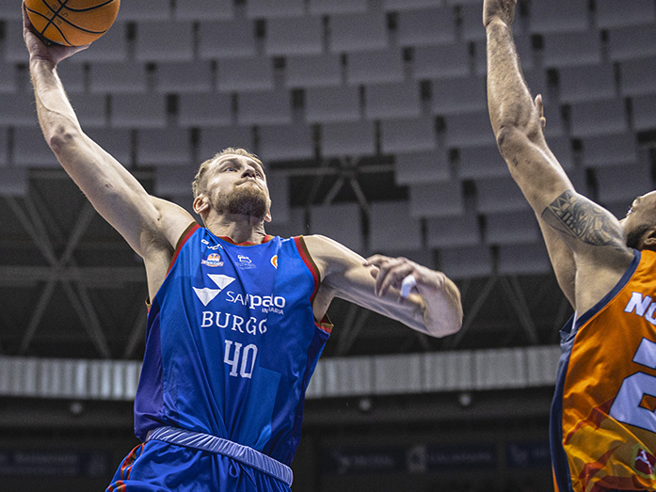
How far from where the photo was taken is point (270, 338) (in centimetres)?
353

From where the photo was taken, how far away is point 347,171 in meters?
18.4

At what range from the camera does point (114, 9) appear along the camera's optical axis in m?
4.61

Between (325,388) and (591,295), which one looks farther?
(325,388)

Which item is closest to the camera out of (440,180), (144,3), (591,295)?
(591,295)

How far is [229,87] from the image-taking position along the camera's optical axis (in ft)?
48.0

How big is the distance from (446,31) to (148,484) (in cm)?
1144

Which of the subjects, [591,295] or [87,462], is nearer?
[591,295]

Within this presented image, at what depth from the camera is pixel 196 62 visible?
14496mm

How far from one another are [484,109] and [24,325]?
12549 mm

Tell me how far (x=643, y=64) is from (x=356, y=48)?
3.89m

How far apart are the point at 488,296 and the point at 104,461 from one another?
9.92m

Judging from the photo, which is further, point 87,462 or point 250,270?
point 87,462

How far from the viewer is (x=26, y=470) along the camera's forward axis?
2403 cm

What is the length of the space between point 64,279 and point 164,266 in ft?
57.1

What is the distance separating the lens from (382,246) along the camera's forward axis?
56.2 feet

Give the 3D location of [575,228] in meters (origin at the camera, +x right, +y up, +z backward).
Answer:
(0.77, 0.05, -3.34)

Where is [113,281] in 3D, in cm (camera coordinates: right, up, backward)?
(-421, -70, -2012)

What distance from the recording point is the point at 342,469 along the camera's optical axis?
25017 mm

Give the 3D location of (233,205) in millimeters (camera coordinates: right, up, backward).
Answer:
(-346, 149, -3812)

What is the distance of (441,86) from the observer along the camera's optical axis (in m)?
14.7

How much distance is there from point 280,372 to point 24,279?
18311 millimetres

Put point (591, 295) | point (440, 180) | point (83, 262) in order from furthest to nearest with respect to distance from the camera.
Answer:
point (83, 262) → point (440, 180) → point (591, 295)
